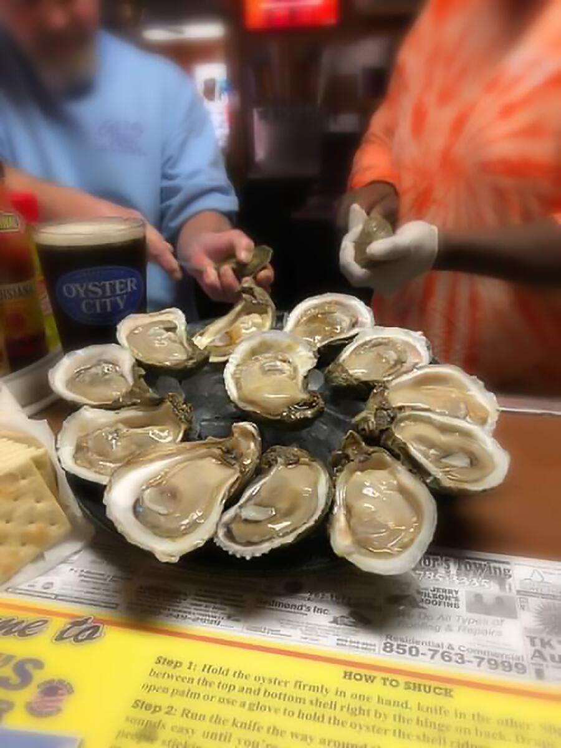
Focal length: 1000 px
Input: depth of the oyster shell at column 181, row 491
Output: Close to 66.0 cm.
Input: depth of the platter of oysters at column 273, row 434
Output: Close to 72.3 cm.
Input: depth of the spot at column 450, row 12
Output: Close to 103.6 cm.
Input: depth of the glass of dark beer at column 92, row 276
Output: Close to 86.6 cm.
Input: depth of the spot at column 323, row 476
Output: Close to 65.8 cm.
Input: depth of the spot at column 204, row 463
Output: Close to 68.1 cm.
